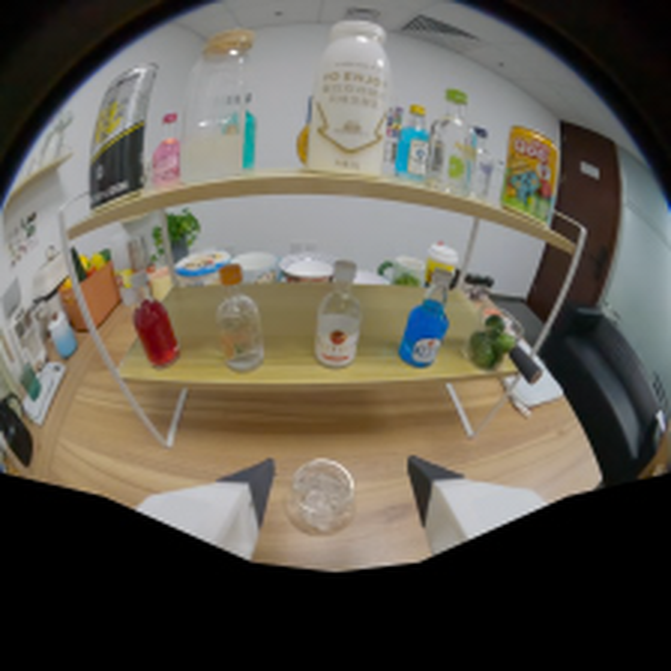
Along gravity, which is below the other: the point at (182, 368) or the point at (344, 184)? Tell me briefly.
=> The one that's lower is the point at (182, 368).
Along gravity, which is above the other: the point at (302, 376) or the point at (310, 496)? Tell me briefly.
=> The one that's higher is the point at (302, 376).
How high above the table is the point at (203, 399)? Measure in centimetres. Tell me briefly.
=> The point at (203, 399) is 0.0 cm above the table.
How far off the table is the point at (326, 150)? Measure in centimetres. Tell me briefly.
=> Measured up from the table, the point at (326, 150) is at 34.7 cm.
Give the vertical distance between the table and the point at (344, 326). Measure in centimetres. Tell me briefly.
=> The point at (344, 326) is 21.2 cm above the table.
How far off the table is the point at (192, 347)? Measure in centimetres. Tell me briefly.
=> Relative to the table, the height of the point at (192, 347) is 15.9 cm.
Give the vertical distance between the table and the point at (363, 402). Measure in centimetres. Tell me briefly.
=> The point at (363, 402) is 0.0 cm above the table.
